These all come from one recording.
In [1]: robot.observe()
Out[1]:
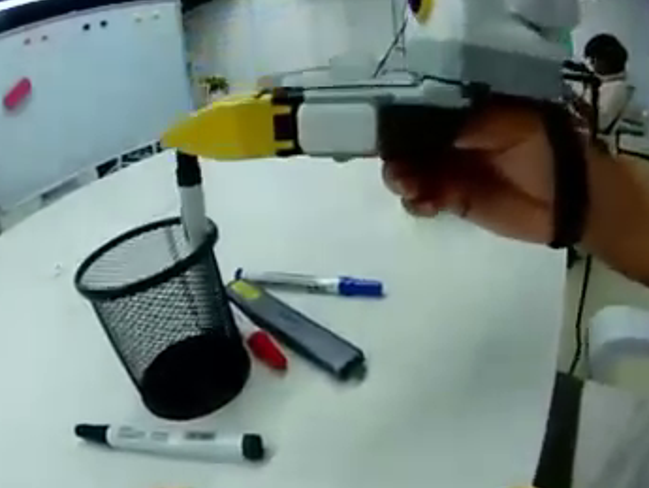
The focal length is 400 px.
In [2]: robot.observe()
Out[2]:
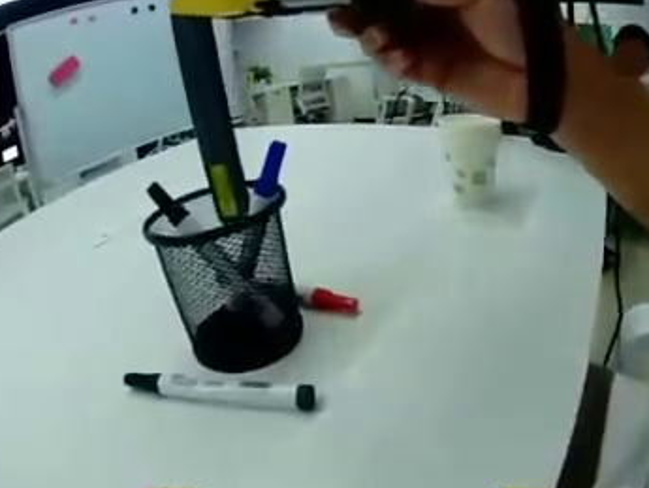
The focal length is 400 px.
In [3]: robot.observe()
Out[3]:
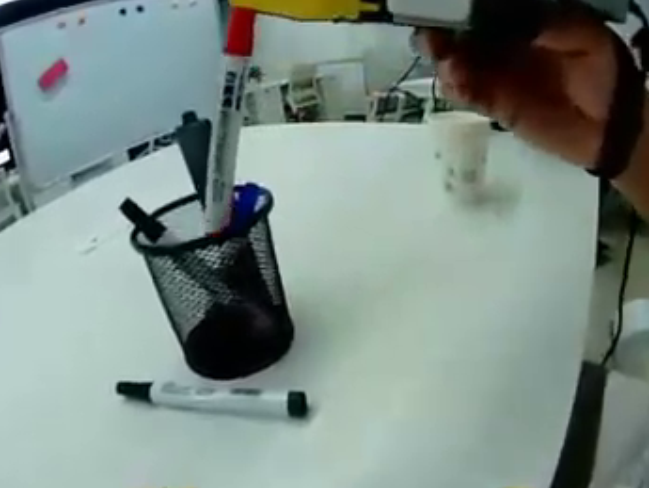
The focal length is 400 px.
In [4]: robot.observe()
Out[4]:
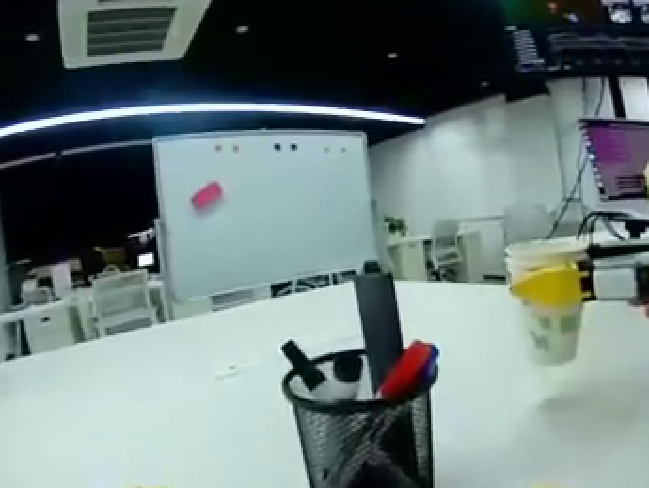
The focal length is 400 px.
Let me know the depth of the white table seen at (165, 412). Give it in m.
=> Roughly 0.435 m.
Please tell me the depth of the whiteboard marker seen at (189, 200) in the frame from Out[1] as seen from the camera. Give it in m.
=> Roughly 0.195 m.
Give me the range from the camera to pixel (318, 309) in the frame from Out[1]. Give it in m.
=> Roughly 0.303 m.
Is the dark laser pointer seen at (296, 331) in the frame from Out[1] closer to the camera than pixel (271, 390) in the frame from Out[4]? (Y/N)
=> Y.
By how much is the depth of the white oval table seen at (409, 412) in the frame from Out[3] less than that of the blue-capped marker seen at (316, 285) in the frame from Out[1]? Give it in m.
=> 0.128 m.
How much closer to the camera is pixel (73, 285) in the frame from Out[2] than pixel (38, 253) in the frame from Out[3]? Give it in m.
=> 0.146 m.
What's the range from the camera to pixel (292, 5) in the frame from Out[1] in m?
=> Roughly 4.376 m.
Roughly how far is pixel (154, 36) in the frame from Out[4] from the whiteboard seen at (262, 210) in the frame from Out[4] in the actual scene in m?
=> Roughly 1.854 m.
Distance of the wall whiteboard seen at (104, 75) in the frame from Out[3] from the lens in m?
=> Roughly 1.146 m.
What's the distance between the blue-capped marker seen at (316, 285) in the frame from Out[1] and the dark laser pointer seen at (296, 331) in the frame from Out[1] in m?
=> Roughly 0.063 m.
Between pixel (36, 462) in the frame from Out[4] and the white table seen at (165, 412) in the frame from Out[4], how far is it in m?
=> Roughly 0.182 m.
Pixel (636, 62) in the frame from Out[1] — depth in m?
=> Roughly 2.484 m.
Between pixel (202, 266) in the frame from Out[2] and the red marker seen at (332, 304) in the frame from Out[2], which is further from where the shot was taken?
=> The red marker seen at (332, 304) in the frame from Out[2].
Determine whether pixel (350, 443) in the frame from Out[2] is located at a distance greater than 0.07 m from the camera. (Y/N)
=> Y.
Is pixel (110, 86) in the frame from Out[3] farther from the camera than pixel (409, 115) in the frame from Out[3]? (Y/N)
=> N.
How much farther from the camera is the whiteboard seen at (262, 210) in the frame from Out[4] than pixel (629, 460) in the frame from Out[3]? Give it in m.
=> 1.289 m.
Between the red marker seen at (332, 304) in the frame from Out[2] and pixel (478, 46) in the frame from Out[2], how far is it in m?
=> Roughly 0.195 m.
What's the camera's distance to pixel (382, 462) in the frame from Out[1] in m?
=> Roughly 0.174 m.
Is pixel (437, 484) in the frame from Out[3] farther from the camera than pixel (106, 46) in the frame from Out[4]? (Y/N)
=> N.
